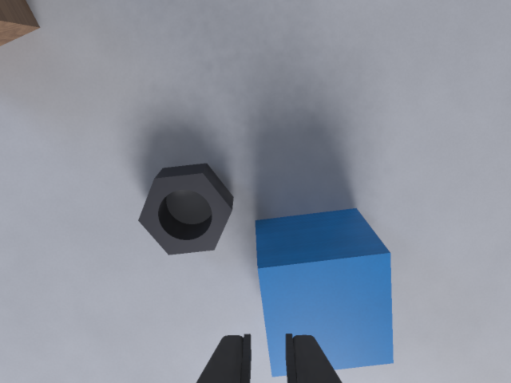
How far is the spot at pixel (263, 28) in front of your fingers, counting only the gripper's forward direction?
~7.0 cm

How far is the nut in front of your fingers, counting only the gripper's forward direction?
~5.8 cm

How far is the block near (326, 287) in front of your fingers, counting only the gripper's forward direction?
~2.6 cm

How far is the spot at pixel (497, 45) in front of your fingers, counting only the gripper's forward direction?
~7.3 cm

How far is the spot at pixel (445, 112) in front of your fingers, counting only the gripper's forward direction?
~7.3 cm

